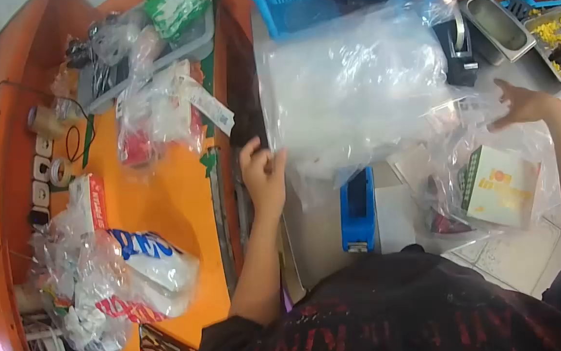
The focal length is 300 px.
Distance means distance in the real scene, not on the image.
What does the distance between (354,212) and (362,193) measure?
3.6cm

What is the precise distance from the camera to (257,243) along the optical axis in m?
0.465

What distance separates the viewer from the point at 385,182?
0.538 m

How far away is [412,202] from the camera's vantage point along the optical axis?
517mm

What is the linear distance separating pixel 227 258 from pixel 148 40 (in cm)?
53.4

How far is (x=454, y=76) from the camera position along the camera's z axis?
1.634 ft

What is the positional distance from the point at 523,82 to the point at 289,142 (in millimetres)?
563

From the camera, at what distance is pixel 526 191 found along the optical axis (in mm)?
326

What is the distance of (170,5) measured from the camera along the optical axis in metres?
0.608

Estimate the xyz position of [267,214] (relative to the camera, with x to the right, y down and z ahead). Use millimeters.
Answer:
(-22, 62, 477)

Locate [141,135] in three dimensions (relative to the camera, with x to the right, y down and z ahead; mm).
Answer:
(-317, -79, 616)

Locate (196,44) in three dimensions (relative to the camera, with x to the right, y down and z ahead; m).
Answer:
(-0.201, -0.279, 0.603)

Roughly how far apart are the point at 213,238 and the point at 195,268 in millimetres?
76

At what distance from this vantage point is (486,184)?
0.349 meters

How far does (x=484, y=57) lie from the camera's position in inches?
18.76

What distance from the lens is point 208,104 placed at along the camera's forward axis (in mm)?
660

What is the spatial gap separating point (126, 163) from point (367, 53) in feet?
1.939
